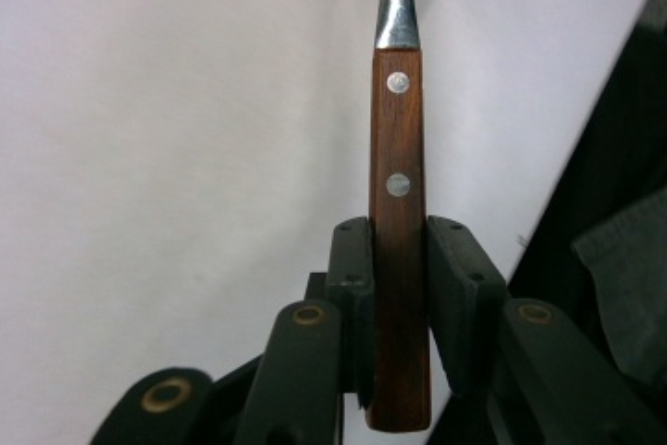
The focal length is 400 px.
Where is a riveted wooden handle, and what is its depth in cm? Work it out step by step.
Location: (399, 412)
Opposite edges: (373, 241), (423, 241)
Size in the image = 423 − 373 = 50 px
Real size ≈ 1.1 cm
Depth = focal length × real size ÷ size in the image = 400 × 1.1 ÷ 50 = 8.8 cm
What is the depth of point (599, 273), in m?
0.193
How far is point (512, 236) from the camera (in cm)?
13.8
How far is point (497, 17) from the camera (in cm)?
15.1
